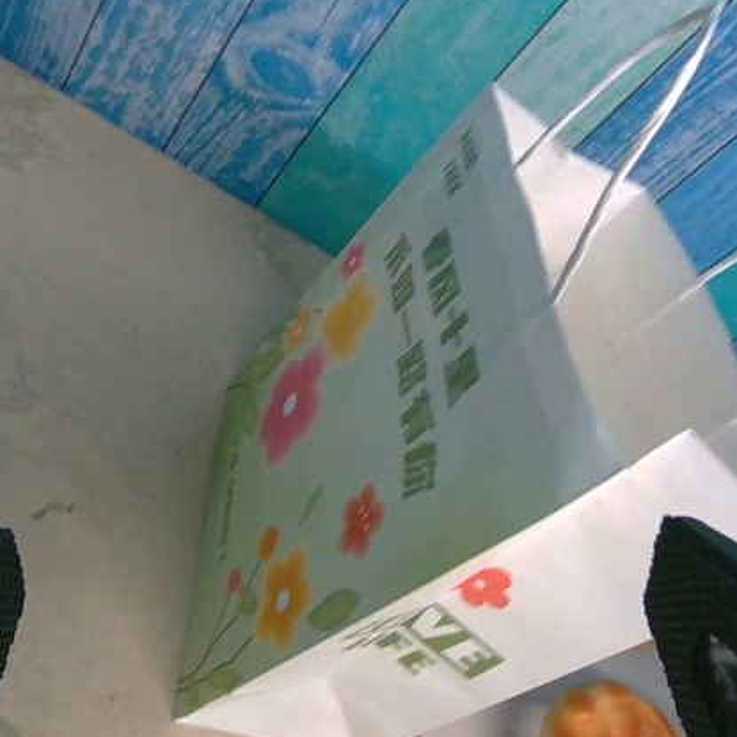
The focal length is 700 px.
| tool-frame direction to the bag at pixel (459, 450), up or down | down |
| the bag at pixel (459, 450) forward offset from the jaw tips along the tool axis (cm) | 11.9 |
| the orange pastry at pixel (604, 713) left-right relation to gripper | right |
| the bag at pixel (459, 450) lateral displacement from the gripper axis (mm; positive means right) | 42 |
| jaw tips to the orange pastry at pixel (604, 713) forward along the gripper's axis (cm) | 18.2 |
